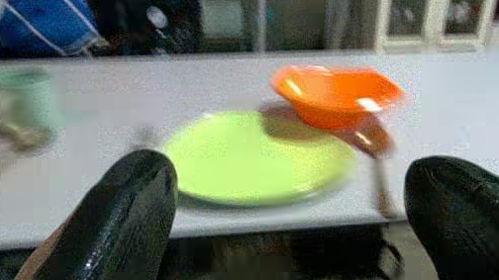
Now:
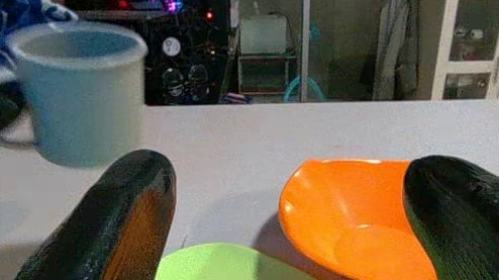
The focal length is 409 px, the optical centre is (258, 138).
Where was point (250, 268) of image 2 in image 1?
[255, 121]
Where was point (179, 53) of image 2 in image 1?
[162, 19]
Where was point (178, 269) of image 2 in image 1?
[213, 123]
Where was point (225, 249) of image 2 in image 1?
[239, 114]
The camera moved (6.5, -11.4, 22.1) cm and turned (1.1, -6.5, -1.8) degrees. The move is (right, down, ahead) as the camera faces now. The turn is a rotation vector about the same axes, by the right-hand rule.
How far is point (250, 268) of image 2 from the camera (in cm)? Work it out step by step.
Match in image 1: (255, 121)
Lens distortion: small
Corrected for the turn = (255, 121) rotated by (-1.1, 6.5, 1.8) degrees = (302, 129)
Disparity in y = 129 − 268 = -139 px
Pixels from centre = 129 − 138 = -9 px
Depth = (focal length × move down − pixels from centre × move ahead) / disparity = (409 × (-11.4) − (-9) × 22.1) / (-139) = (-4662.6 − (-198.9)) / (-139) = -4463.7 / (-139) = 32.1 cm
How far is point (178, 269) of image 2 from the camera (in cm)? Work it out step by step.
Match in image 1: (213, 123)
Lens distortion: small
Corrected for the turn = (213, 123) rotated by (-1.1, 6.5, 1.8) degrees = (260, 130)
Disparity in y = 130 − 269 = -139 px
Pixels from centre = 130 − 138 = -8 px
Depth = (focal length × move down − pixels from centre × move ahead) / disparity = (409 × (-11.4) − (-8) × 22.1) / (-139) = (-4662.6 − (-176.8)) / (-139) = -4485.8 / (-139) = 32.3 cm
